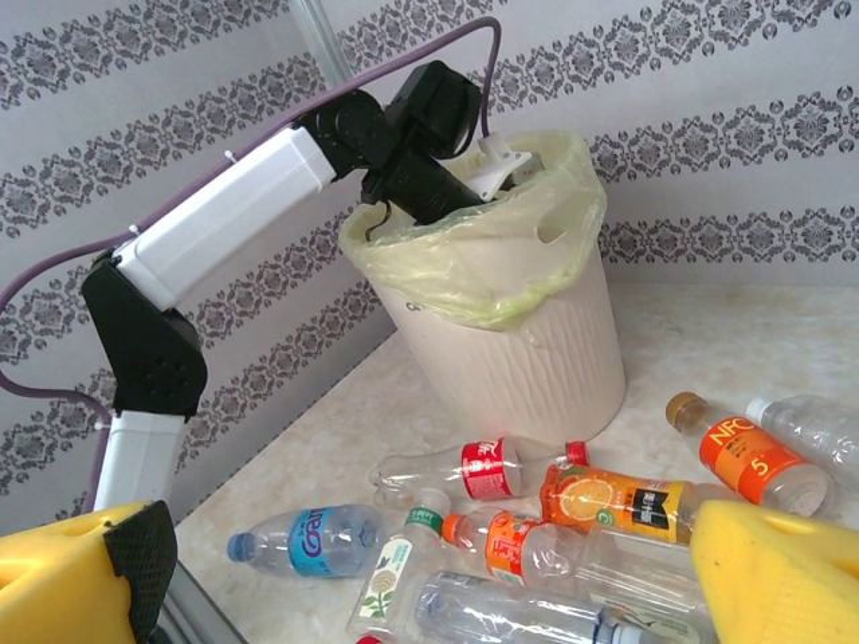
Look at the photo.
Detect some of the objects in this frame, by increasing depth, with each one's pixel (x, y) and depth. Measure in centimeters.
1. clear plastic bottle: [654, 582], 40.9 cm
2. clear plastic bottle: [824, 431], 41.7 cm
3. clear plastic bottle: [748, 459], 42.5 cm
4. clear plastic bottle: [450, 608], 43.1 cm
5. plastic bottle orange label: [740, 452], 43.3 cm
6. clear plastic bottle: [383, 611], 44.3 cm
7. plastic bottle orange label: [508, 531], 46.2 cm
8. orange juice bottle: [583, 498], 46.2 cm
9. white trash can: [503, 306], 47.7 cm
10. clear plastic bottle: [345, 540], 53.0 cm
11. plastic bottle blue label: [305, 540], 53.8 cm
12. plastic bottle red label: [483, 475], 54.0 cm
13. clear plastic bottle: [512, 466], 54.0 cm

